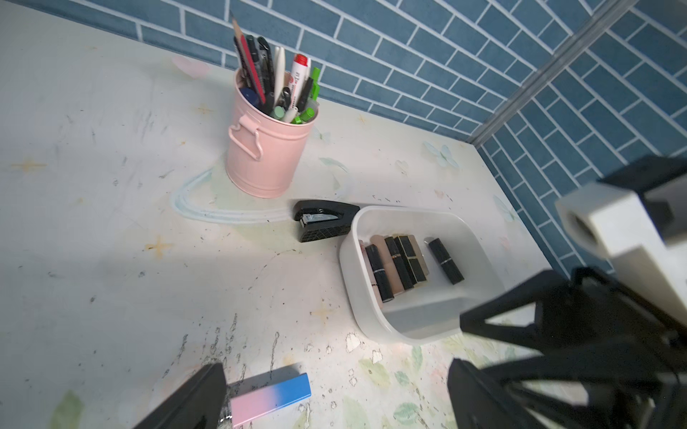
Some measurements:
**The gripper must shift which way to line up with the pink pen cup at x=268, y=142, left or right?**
Easy: left.

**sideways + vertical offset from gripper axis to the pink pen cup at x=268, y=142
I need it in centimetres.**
Go 7.1 cm left and 5.1 cm up.

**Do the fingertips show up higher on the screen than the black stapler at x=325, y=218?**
No.

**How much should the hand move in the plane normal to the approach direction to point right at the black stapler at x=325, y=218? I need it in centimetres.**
It's 1.4 cm left and 4.8 cm down.

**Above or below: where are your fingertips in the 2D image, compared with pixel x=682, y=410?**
The fingertips appear above pixel x=682, y=410 in the 2D image.

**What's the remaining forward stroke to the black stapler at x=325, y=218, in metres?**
Approximately 0.238 m.

